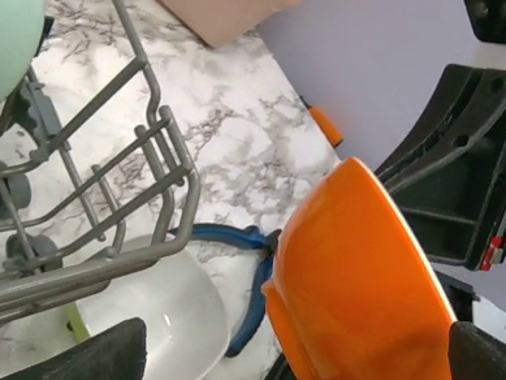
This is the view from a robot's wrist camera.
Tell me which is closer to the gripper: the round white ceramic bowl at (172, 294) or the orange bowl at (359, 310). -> the orange bowl
